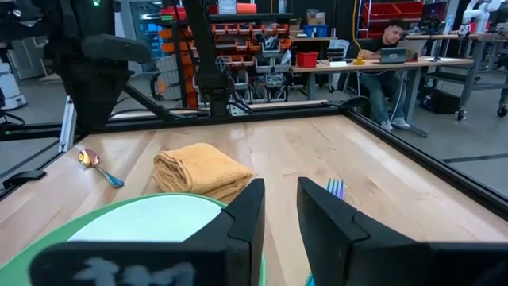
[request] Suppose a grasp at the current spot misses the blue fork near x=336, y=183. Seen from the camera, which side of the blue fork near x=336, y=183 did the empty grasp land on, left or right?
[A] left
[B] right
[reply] [A]
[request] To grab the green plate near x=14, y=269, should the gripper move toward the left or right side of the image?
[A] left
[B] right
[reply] [A]
